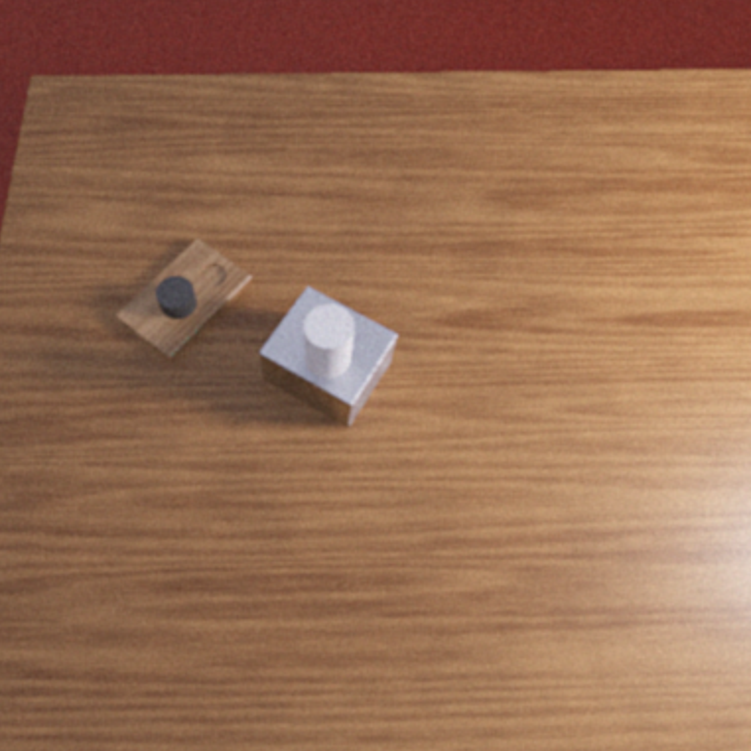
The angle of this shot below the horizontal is 64 deg.
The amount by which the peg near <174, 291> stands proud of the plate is 2 centimeters.
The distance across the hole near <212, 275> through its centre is 3 centimeters.
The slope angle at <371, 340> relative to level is 0 deg.
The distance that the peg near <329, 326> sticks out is 6 centimeters.
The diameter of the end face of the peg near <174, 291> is 4 centimeters.
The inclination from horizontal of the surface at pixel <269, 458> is 0 deg.
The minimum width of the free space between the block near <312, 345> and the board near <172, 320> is 7 centimeters.
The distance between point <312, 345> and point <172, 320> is 19 centimeters.
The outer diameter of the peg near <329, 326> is 4 centimeters.
